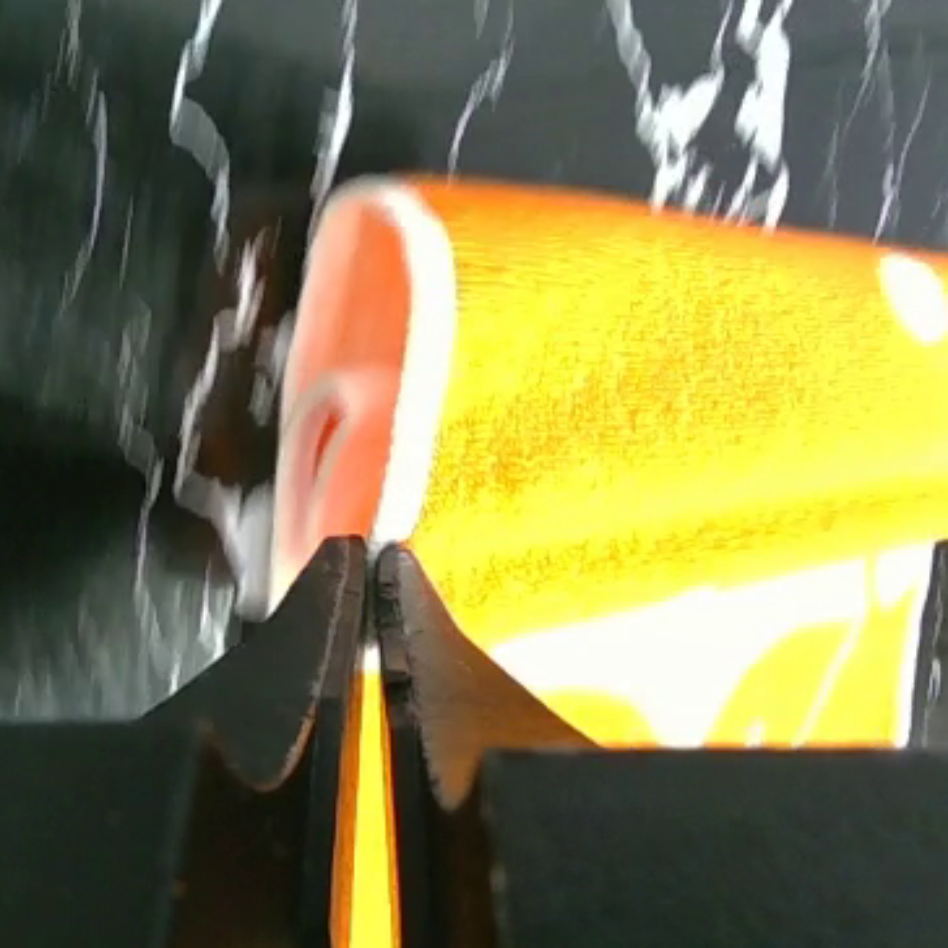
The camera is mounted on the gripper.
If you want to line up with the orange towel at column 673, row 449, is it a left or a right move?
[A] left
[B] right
B
